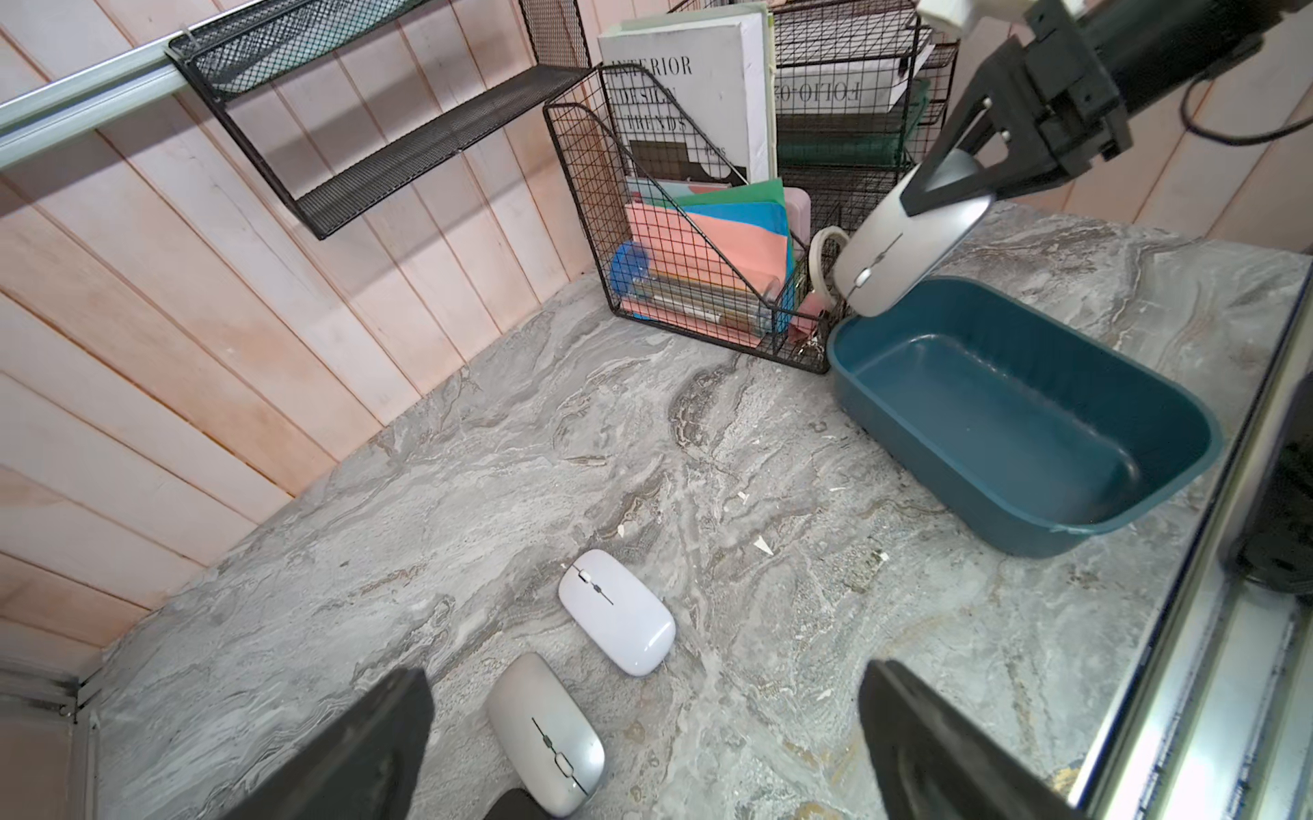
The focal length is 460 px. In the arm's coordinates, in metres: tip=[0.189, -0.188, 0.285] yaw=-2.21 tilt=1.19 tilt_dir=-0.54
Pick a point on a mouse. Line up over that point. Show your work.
Mouse: pixel (617, 610)
Going straight down, the gripper lands at: (754, 786)
Offset right in the image ≈ -0.089 m
Offset up in the image ≈ 0.106 m
Image right, in the arm's axes = (cos(yaw), sin(yaw)) = (cos(-2.21), sin(-2.21)) = (-0.597, -0.803)
Image up, in the arm's axes = (-sin(yaw), cos(yaw)) = (0.803, -0.597)
Move = offset right × image right + offset up × image up = -0.089 × (-0.597, -0.803) + 0.106 × (0.803, -0.597) = (0.138, 0.008) m
Goal = tip + move = (0.189, -0.188) + (0.138, 0.008) = (0.327, -0.180) m
Length of the move = √(0.138² + 0.008²) = 0.138 m
Lined up before moving (within 0.02 m)? 0.138 ≥ 0.02, so no
